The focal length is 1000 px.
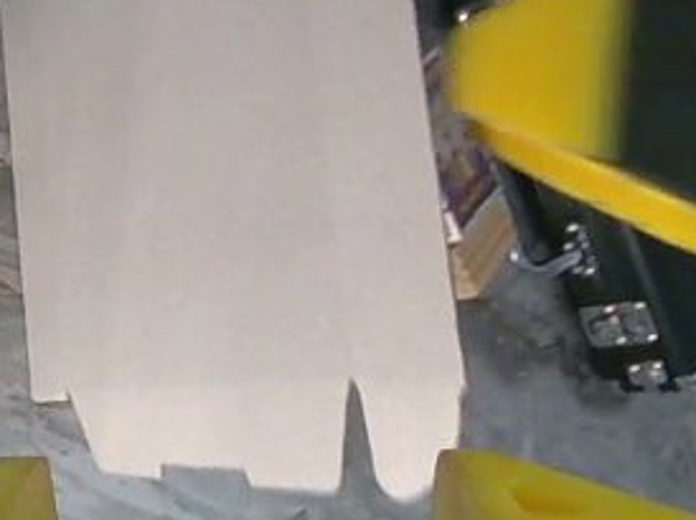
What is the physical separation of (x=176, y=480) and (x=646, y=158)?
269 mm

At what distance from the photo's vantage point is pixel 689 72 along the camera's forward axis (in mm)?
157

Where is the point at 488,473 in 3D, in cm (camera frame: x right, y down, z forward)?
(1.1, 1.8, 8.8)

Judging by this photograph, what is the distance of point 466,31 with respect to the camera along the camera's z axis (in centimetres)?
18.1

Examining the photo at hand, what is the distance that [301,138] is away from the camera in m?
0.236

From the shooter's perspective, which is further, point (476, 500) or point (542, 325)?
point (542, 325)

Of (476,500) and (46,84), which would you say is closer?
(476,500)

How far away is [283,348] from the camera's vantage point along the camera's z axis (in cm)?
24.4

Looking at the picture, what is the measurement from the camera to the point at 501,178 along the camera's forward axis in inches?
23.09

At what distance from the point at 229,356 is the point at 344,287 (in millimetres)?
45

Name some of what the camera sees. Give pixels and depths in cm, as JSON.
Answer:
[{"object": "paper box", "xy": [214, 31], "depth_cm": 25.7}, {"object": "small tan packet", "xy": [473, 211], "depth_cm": 54.0}]

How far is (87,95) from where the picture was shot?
0.997 feet

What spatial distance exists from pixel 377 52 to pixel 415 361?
68 mm

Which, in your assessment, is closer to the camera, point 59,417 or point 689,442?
point 59,417

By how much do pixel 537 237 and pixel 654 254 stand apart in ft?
0.213

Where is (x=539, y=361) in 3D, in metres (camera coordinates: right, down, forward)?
(0.109, 0.057, 0.604)

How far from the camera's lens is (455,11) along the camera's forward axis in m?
0.569

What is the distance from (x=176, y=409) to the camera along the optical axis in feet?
0.909
